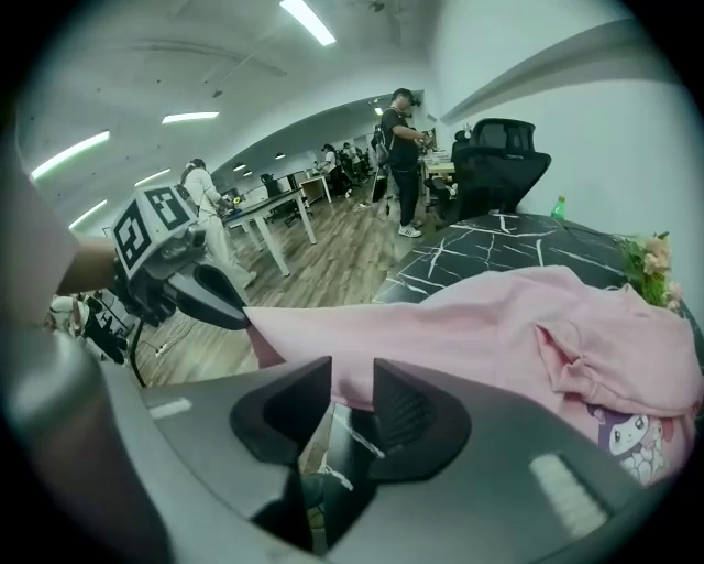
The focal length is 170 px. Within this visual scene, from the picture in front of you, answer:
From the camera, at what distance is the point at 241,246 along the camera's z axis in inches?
123.50

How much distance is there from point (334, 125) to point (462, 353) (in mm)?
5050

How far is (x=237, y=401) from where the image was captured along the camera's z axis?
0.04m

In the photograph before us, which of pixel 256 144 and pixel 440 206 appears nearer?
pixel 440 206

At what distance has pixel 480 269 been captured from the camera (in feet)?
0.70

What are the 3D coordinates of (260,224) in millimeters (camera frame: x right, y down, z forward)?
(-876, -481, 1357)

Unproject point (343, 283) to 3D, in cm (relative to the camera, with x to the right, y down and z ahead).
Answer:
(-10.6, 5.9, 142.4)

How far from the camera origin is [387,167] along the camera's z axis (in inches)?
59.68

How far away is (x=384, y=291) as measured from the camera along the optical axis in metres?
0.23

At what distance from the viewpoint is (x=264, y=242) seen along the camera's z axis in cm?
282.8

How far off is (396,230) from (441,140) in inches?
96.73

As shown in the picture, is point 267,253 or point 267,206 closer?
point 267,206

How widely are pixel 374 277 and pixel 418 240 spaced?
0.72 meters

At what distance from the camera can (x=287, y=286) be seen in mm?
1577

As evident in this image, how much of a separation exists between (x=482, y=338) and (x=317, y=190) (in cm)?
496.1

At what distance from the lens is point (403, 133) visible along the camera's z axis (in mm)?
1155

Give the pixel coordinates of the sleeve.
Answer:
(331, 332)
